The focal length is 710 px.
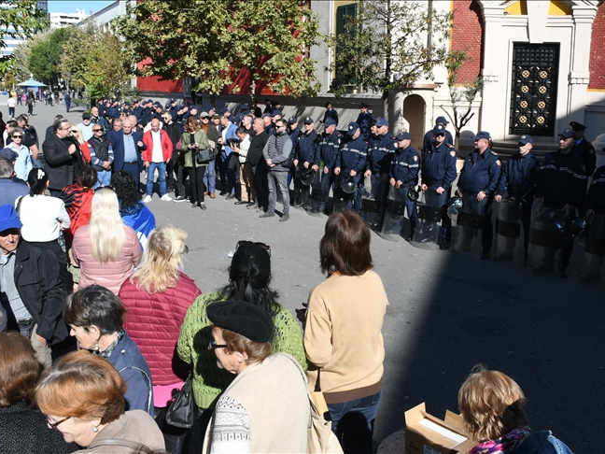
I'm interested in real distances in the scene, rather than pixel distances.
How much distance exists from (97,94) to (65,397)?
141ft

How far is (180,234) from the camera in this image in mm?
4964

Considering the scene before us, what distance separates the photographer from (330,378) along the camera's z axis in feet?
13.2

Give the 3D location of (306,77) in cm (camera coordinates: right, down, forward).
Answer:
(15, -506, 2393)

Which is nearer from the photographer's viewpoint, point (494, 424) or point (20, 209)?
point (494, 424)

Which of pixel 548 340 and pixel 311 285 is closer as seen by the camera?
pixel 548 340

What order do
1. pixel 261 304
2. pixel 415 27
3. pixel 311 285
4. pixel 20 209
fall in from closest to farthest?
pixel 261 304
pixel 20 209
pixel 311 285
pixel 415 27

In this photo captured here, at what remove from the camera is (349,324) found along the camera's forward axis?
3955 mm

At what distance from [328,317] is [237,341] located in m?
0.94

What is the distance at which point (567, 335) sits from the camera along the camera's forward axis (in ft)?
24.4

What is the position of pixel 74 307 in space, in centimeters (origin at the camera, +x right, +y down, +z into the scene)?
(-127, 45, 401)

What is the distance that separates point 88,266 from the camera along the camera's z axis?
584 centimetres

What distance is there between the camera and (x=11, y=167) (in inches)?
316

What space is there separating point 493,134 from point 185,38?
402 inches

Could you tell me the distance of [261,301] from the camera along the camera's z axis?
3896 millimetres

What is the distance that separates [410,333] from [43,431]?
16.5 ft

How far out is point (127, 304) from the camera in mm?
4463

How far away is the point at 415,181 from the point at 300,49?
43.9ft

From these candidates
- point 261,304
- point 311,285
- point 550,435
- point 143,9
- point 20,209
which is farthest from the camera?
point 143,9

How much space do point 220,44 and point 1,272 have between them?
18.0 m

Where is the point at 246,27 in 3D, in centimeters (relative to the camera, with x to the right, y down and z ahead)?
(-181, -640, 2282)

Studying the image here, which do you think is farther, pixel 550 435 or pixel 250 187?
pixel 250 187

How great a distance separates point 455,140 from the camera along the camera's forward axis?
69.9ft
